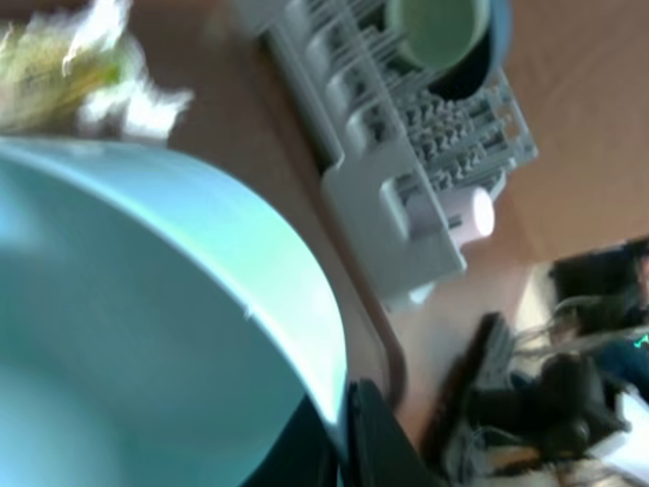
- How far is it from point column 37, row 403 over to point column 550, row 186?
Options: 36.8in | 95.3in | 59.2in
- 36.8in
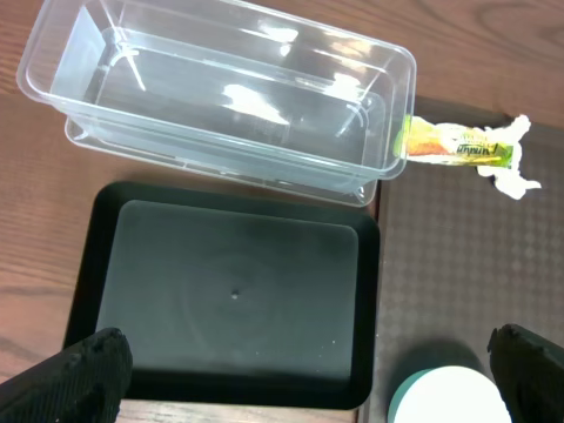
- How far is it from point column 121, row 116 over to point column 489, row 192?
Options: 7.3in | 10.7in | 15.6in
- 15.6in
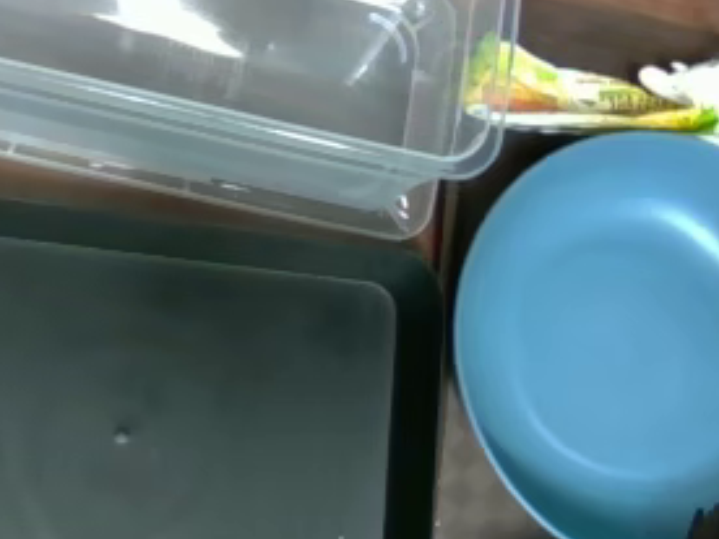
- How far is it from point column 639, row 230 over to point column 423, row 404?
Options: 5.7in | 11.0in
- 5.7in
